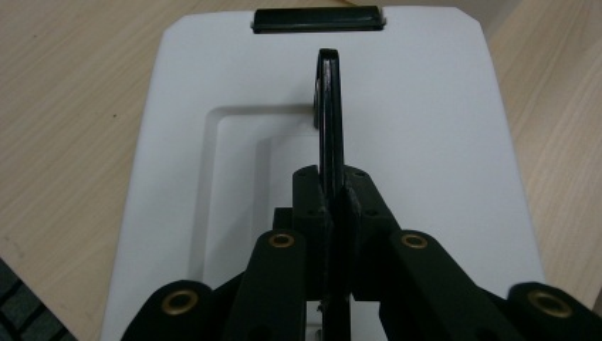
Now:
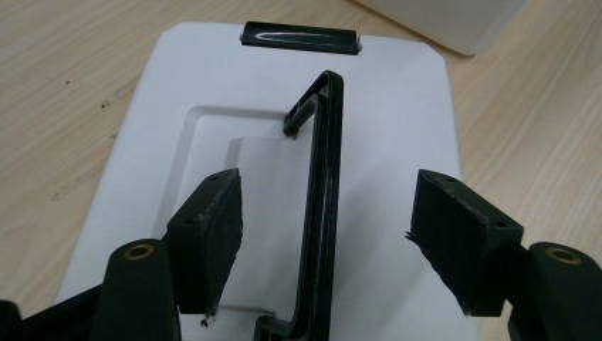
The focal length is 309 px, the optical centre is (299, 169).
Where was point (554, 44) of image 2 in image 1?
[550, 26]
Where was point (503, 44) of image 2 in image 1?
[502, 32]
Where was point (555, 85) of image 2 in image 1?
[553, 67]
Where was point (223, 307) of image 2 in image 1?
hidden
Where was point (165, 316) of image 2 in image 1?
on the gripper
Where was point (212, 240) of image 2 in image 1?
on the gripper
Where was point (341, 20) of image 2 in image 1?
out of view
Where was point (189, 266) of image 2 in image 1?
on the gripper
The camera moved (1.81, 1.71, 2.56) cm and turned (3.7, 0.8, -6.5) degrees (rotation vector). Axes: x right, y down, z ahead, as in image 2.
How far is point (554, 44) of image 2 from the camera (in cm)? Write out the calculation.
Match in image 1: (550, 26)
Lens distortion: small
Without the rotation = (550, 26) rotated by (-3.7, -0.8, 6.5) degrees = (550, 79)
Disparity in y = 79 - 44 = 35 px
Pixels from centre = 79 - 169 = -90 px
Depth = (focal length * move down - pixels from centre * move ahead) / disparity = (309 * 1.71 - (-90) * 2.56) / 35 = (528.39 - (-230.4)) / 35 = 758.79 / 35 = 21.7 cm
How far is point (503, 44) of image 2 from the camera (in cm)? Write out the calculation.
Match in image 1: (502, 32)
Lens distortion: small
Without the rotation = (502, 32) rotated by (-3.7, -0.8, 6.5) degrees = (504, 79)
Disparity in y = 79 - 44 = 35 px
Pixels from centre = 79 - 169 = -90 px
Depth = (focal length * move down - pixels from centre * move ahead) / disparity = (309 * 1.71 - (-90) * 2.56) / 35 = (528.39 - (-230.4)) / 35 = 758.79 / 35 = 21.7 cm
